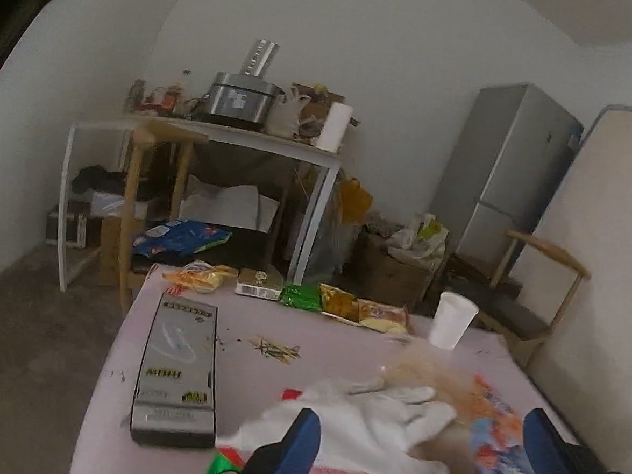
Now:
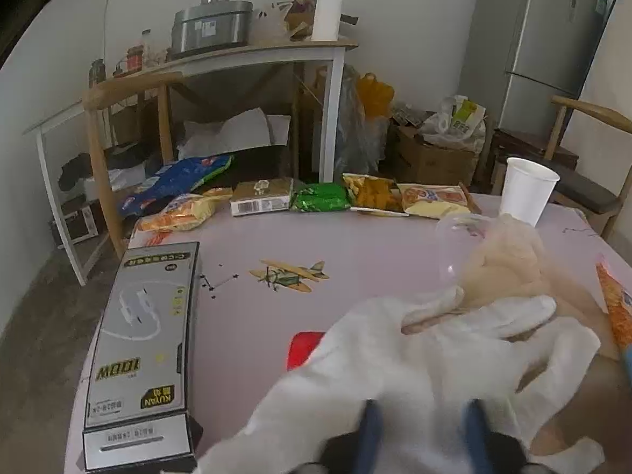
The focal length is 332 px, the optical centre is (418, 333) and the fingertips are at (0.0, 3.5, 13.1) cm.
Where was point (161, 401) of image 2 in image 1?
[197, 401]
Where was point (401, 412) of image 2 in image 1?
[343, 425]
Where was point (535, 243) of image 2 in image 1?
[433, 359]
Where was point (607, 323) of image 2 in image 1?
[470, 407]
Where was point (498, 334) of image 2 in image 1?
[400, 400]
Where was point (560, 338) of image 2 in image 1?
[431, 407]
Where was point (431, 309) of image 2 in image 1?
[365, 386]
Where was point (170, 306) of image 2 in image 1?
[201, 346]
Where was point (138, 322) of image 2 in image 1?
[178, 348]
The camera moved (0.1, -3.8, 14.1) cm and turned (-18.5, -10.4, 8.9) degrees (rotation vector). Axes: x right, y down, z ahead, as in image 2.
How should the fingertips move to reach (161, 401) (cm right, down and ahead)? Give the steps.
In image 1: (197, 401)
Lens distortion: too large to triangulate
Depth ~ 14.2 cm
Right of the camera ~ -14.4 cm
Down from the camera ~ 3.8 cm
From the fingertips = (right, down, depth) - fingertips = (-14.4, 3.8, 14.2) - (0.0, 3.5, 13.1) = (-14.4, 0.3, 1.1) cm
Between the fingers? no
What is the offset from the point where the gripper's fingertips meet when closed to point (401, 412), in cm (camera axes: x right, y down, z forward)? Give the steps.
In image 1: (343, 425)
Lens distortion: small
Corrected for the turn = (343, 425) rotated by (18.5, 10.4, -8.9) degrees = (412, 320)
Parallax in y = 320 - 412 = -92 px
Pixels from centre = 320 - 333 = -13 px
Depth = (focal length * move down - pixels from centre * move ahead) / parallax = (332 * (-3.8) - (-13) * 14.1) / (-92) = (-1261.6 - (-183.3)) / (-92) = -1078.3 / (-92) = 11.7 cm
Right of the camera = (x - centre x) * depth / focal length = (401 - 418) * 11.7 / 332 = -0.6 cm
Down from the camera = (y - centre y) * depth / focal length = (412 - 333) * 11.7 / 332 = 2.8 cm
From the fingertips = (right, down, depth) - fingertips = (-0.6, 2.8, 11.7) - (0.0, 3.5, 13.1) = (-0.6, -0.7, -1.4) cm
Between the fingers? yes
